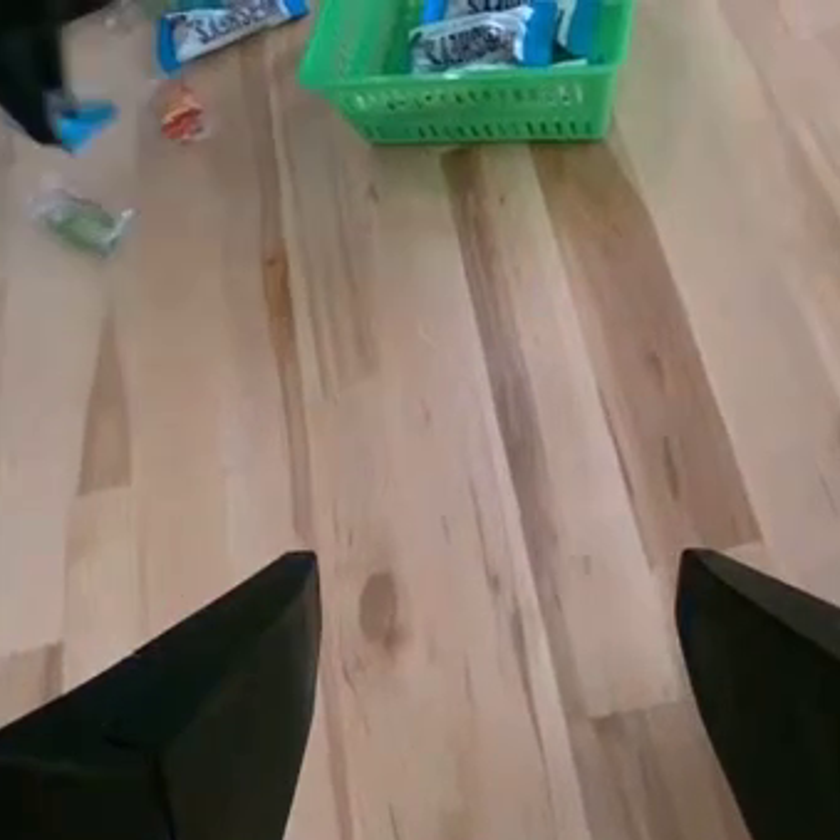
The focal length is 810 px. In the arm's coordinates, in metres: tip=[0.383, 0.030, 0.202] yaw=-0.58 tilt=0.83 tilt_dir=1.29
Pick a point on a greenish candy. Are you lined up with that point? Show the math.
Greenish candy: pixel (85, 224)
Where the gripper would land, going straight down: (637, 720)
Offset right in the image ≈ -0.278 m
Offset up in the image ≈ 0.273 m
Image right, in the arm's axes = (cos(yaw), sin(yaw)) = (cos(-0.58), sin(-0.58)) = (0.836, -0.548)
Image up, in the arm's axes = (-sin(yaw), cos(yaw)) = (0.548, 0.836)
Move = offset right × image right + offset up × image up = -0.278 × (0.836, -0.548) + 0.273 × (0.548, 0.836) = (-0.083, 0.381) m
Goal = tip + move = (0.383, 0.030) + (-0.083, 0.381) = (0.300, 0.411) m
Distance to move = √((-0.083)² + 0.381²) = 0.390 m
Lined up (within 0.02 m)? 0.390 ≥ 0.02, so no
